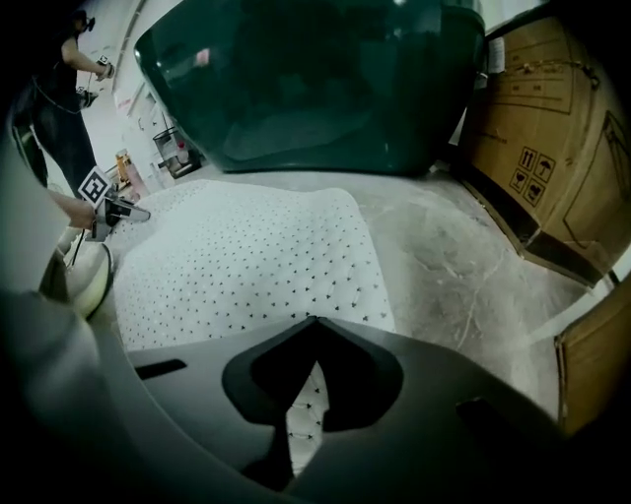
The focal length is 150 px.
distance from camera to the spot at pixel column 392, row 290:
14 cm
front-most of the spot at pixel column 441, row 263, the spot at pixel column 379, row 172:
The spot at pixel column 441, row 263
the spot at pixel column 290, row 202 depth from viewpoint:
24 cm
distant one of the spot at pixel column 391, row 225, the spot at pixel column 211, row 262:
The spot at pixel column 391, row 225
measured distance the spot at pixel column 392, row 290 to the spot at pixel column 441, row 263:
9 cm
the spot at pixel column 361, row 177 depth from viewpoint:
36 cm
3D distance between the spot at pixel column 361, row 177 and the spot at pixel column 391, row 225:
20 cm
